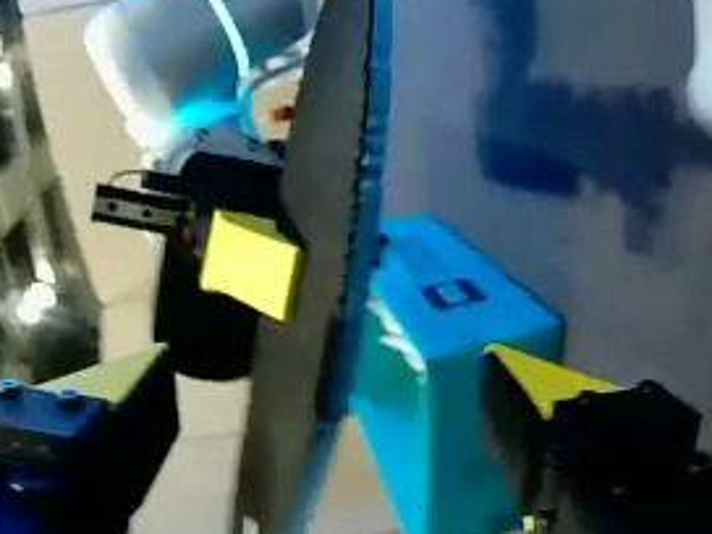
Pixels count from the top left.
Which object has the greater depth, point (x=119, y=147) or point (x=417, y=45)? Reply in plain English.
Point (x=119, y=147).

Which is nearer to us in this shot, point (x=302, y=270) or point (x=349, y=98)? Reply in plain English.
Pretty sure it's point (x=349, y=98).

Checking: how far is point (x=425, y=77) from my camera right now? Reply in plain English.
About 0.723 m.

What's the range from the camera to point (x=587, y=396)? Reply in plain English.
The camera is 0.088 m from point (x=587, y=396).

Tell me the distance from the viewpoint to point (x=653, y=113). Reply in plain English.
It's about 0.323 m away.

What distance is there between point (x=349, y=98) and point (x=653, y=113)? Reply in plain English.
Approximately 0.291 m.

